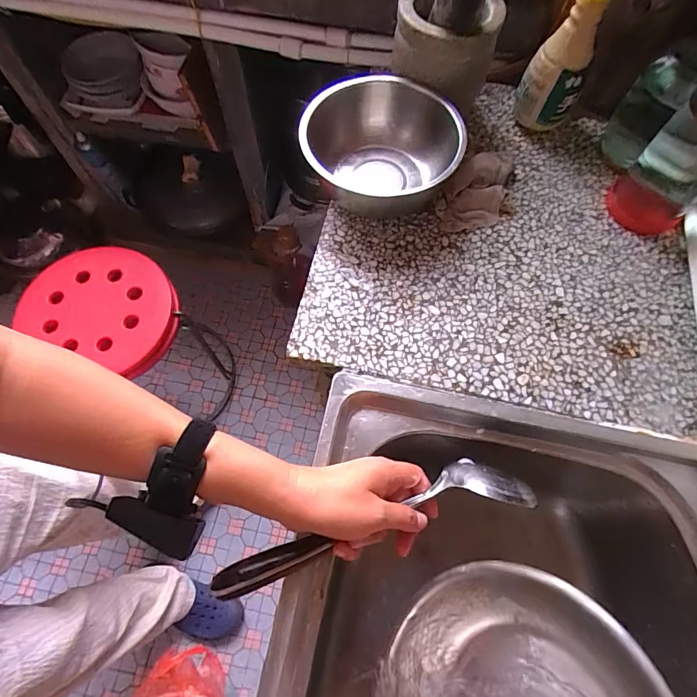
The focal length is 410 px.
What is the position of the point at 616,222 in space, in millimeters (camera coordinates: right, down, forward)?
(338, -159, 517)

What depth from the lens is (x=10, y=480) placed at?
539 millimetres

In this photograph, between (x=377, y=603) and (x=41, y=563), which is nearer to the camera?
(x=377, y=603)

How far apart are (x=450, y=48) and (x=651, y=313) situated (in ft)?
1.236

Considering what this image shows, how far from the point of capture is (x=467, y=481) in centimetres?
37.6

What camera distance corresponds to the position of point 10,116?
3.528ft

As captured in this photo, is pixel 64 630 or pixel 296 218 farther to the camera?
pixel 296 218

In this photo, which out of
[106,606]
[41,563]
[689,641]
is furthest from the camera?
[41,563]

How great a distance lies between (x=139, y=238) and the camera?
136.4cm

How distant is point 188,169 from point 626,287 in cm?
123.2

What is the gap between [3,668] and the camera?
0.524 metres

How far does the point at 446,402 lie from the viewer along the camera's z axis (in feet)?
1.392

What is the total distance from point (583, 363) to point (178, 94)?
1081mm

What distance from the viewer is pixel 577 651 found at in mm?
385

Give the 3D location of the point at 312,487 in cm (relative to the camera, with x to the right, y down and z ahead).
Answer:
(-2.9, 11.0, 32.5)

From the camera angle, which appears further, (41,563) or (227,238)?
(227,238)

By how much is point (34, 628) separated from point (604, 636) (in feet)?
2.386

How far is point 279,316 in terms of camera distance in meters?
1.347

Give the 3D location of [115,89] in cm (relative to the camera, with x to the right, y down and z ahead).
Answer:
(-59.1, -65.6, 103.7)

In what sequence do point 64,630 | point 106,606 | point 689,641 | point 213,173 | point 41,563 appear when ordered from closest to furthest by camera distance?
point 689,641 < point 64,630 < point 106,606 < point 41,563 < point 213,173

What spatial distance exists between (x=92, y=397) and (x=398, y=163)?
18.17 inches

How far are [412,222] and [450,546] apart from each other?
432 millimetres

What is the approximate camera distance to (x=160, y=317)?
34.29 inches
